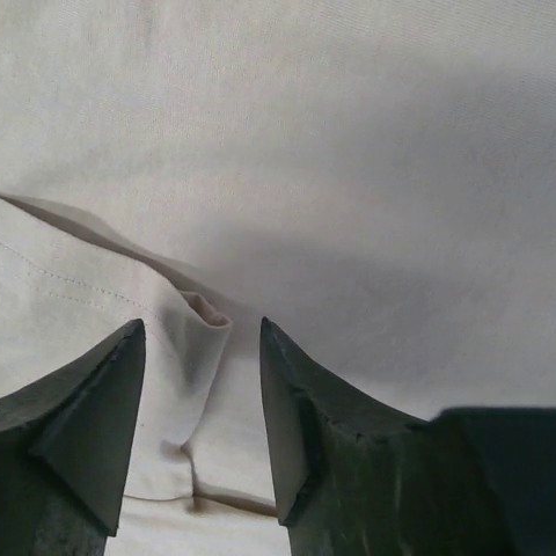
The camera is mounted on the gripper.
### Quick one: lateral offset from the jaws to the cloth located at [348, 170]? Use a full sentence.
The left/right displacement of the cloth located at [348, 170] relative to the tool tip is 4.6 cm right.

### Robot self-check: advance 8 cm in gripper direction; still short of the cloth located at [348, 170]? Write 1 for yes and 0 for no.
0

